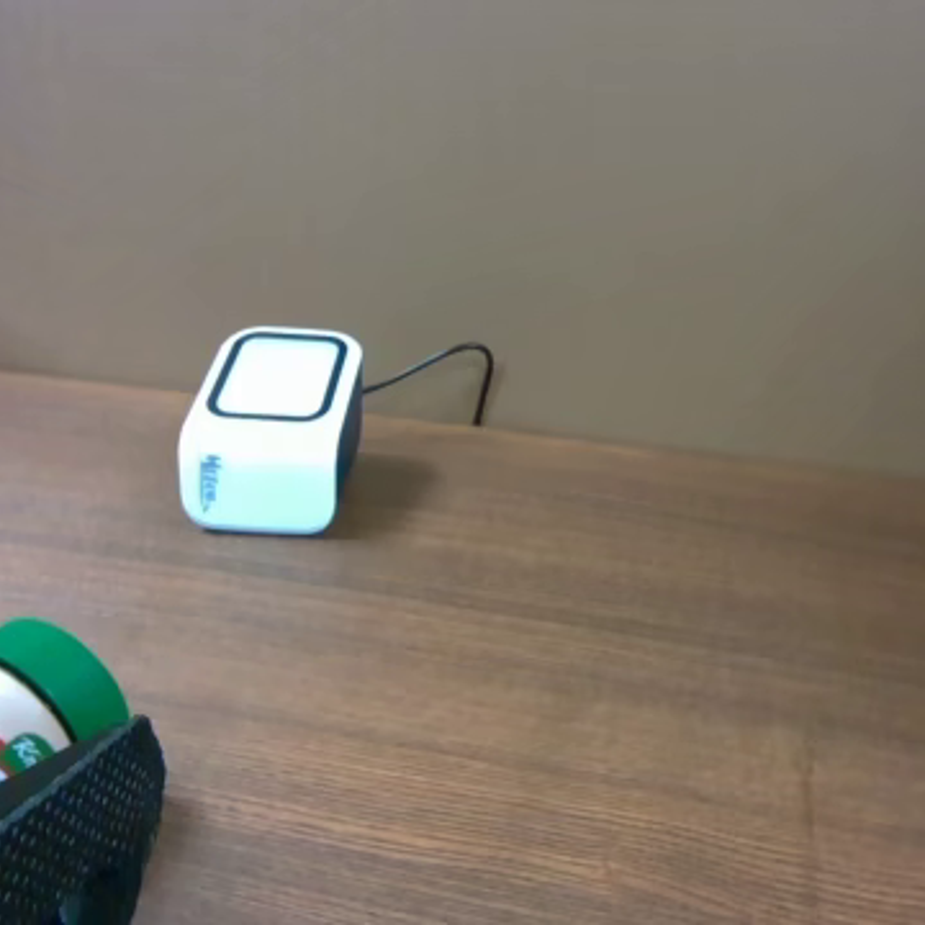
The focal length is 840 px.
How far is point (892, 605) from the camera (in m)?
0.468
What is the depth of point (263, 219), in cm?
60.0
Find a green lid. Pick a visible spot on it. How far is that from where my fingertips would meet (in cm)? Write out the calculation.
Where the fingertips would meet: pixel (560, 766), depth ≈ 9.5 cm
Green lid: pixel (32, 646), depth ≈ 28.7 cm
Forward = object depth − fingertip depth = 28.7 − 9.5 = 19.2 cm
Right of the fingertips ≈ -18.4 cm
Down from the fingertips ≈ 3.0 cm
Straight-line distance = √(forward² + right² + down²) = √(19.2² + (-18.4)² + 3.0²) = 26.8 cm
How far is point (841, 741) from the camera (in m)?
0.367
